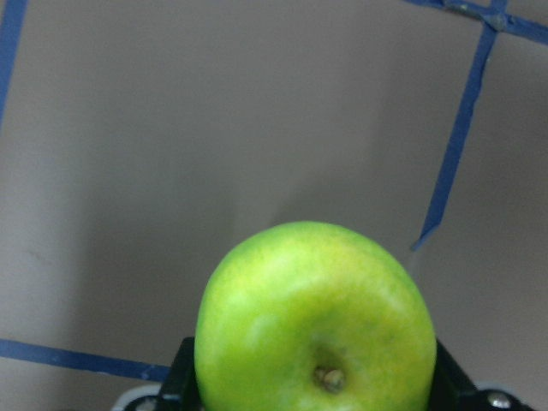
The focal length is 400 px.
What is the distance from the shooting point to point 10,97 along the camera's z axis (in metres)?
0.185

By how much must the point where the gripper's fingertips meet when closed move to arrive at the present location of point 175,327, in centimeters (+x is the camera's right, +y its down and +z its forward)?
(-6.5, 0.6, 4.7)

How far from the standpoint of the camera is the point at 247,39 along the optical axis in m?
0.194

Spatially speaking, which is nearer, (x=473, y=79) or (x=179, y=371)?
(x=179, y=371)

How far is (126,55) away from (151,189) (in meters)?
0.065

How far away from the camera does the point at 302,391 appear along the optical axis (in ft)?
0.391

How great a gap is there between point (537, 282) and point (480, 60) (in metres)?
0.130

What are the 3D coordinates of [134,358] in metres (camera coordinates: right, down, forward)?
(-0.074, 0.079, 0.208)

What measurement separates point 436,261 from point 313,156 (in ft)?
0.296

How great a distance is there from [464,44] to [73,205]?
8.44 inches

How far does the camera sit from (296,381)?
0.119 metres

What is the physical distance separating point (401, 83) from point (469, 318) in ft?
0.449

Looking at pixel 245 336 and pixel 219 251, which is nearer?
pixel 245 336

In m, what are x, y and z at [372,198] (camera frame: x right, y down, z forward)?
(0.051, -0.005, 0.210)

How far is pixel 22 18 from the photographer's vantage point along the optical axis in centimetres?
18.1

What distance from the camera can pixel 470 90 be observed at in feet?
0.685

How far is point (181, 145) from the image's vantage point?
196mm

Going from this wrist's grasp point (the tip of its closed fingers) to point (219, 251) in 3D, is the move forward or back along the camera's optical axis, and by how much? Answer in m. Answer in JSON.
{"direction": "forward", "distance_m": 0.045}

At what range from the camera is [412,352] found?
0.121 m

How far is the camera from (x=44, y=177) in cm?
19.2

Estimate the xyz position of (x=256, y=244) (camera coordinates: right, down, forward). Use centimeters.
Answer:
(-0.7, 1.3, 13.6)

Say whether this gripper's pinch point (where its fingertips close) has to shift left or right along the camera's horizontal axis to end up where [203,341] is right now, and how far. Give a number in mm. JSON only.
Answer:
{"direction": "left", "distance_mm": 36}

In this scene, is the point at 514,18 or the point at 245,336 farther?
the point at 514,18

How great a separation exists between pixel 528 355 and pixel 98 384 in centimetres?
24.3

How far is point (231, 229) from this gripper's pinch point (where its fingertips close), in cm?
7.3
